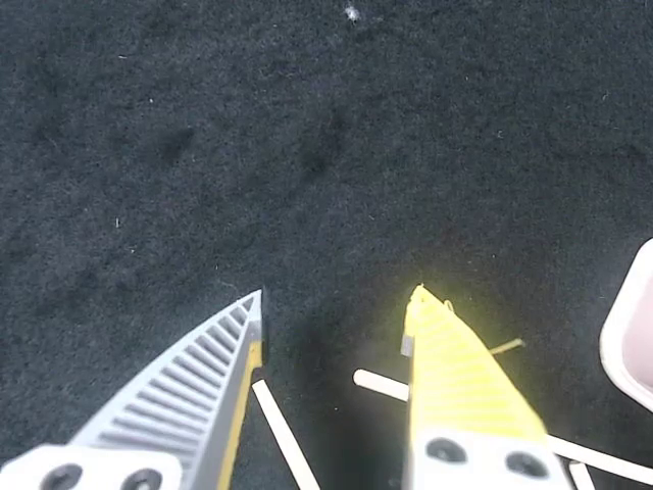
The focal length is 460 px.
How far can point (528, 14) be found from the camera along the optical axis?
0.21 meters

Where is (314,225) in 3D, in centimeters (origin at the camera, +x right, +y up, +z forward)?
(0.0, 0.5, 17.4)

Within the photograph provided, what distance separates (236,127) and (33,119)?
0.07 m

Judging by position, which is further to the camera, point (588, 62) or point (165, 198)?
point (588, 62)

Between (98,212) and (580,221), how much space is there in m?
0.19

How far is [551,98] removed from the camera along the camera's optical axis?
0.20m

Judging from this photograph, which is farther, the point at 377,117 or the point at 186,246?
the point at 377,117

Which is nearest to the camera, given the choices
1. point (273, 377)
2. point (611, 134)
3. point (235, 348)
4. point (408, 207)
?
point (235, 348)

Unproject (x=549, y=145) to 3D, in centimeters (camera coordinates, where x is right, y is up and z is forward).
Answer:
(9.9, 3.9, 19.7)

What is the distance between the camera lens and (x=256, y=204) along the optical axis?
0.17 meters

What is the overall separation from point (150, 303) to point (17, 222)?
5.3cm

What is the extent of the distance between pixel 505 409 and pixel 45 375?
0.14 metres

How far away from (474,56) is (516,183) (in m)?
0.06

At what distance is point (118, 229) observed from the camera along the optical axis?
163 mm

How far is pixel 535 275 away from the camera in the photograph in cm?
18.4

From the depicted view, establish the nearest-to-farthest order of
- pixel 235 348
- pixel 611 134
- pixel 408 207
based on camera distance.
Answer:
1. pixel 235 348
2. pixel 408 207
3. pixel 611 134

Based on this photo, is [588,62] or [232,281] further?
[588,62]

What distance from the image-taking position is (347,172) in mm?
180

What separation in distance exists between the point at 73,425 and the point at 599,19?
272 mm

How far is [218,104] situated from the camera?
0.18 metres

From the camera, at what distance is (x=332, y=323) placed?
168 mm

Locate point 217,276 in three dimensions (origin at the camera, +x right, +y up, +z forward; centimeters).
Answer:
(-3.4, -1.4, 16.5)

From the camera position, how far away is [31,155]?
0.537ft
